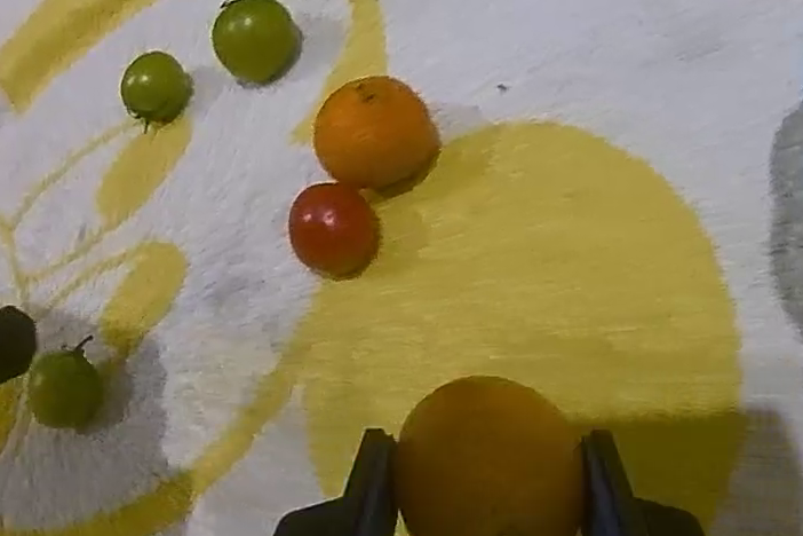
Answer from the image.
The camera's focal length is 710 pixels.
Question: Horizontal centring check: should the green tomato seen at column 257, row 34 move left or right, with the camera held still?
(1) right
(2) left
Answer: 1

Question: Considering only the image's vertical axis, to reach the red tomato seen at column 333, row 231, which way does the green tomato seen at column 257, row 34 need to move?
(1) up
(2) down
Answer: 2

Question: is the red tomato seen at column 333, row 231 more than 2 in across
(1) No
(2) Yes
Answer: 1

